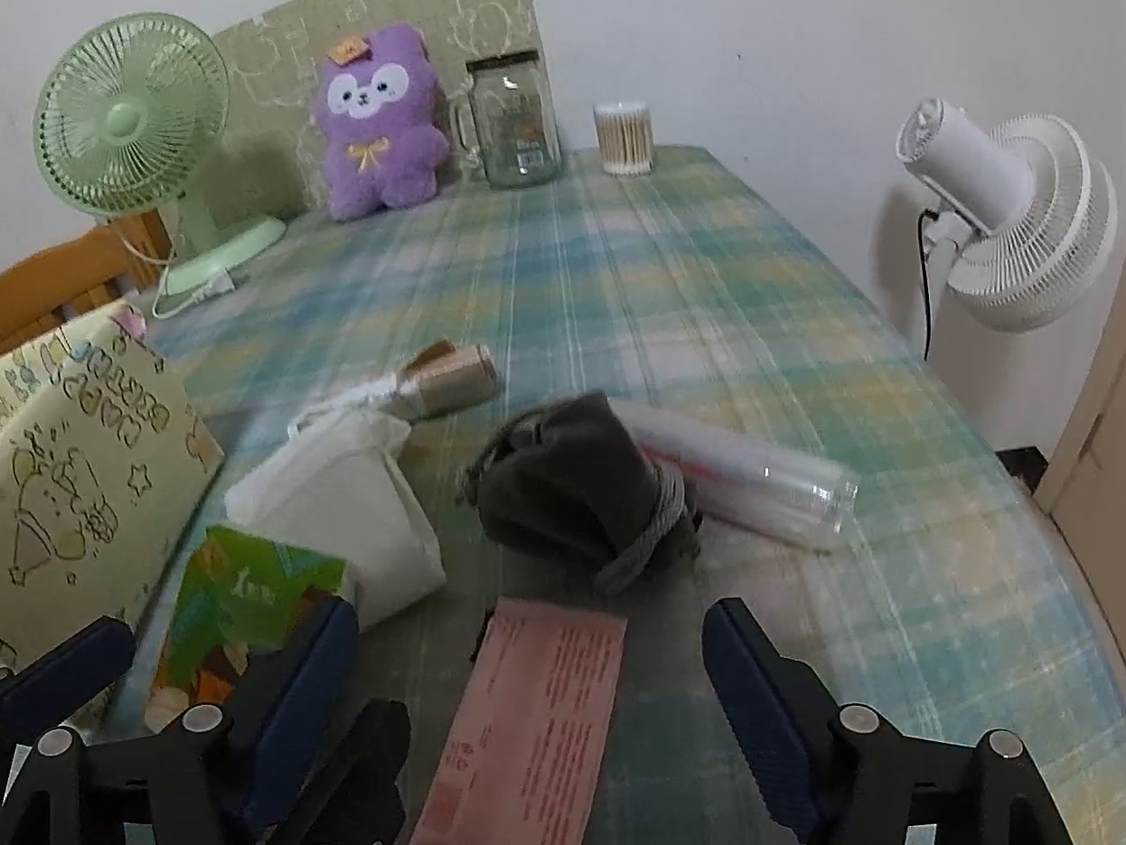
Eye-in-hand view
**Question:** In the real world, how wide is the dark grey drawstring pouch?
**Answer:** 6.0 cm

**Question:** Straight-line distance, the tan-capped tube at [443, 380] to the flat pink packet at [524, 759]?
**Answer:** 15.4 cm

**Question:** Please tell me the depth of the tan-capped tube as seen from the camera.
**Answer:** 22.9 cm

